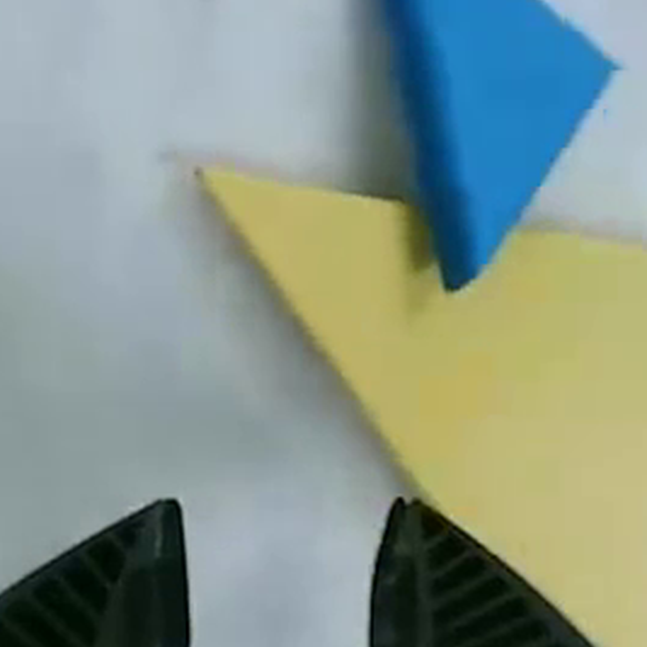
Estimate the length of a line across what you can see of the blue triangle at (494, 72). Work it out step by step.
Real span ≈ 2.5 cm
Edges: (401, 91), (603, 51)
Span in pixels = √((603 − 401)² + (91 − 51)²) = 206 px
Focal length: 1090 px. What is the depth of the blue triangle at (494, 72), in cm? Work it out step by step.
Distance from the camera = focal length × real span / span in pixels = 1090 × 2.5 / 206 = 13.2 cm
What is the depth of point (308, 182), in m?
0.14
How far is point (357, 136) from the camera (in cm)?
14.1
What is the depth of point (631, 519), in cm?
14.4
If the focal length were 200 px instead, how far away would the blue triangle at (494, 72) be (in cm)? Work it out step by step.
Distance from the camera = focal length × real span / span in pixels = 200 × 2.5 / 206 = 2.4 cm
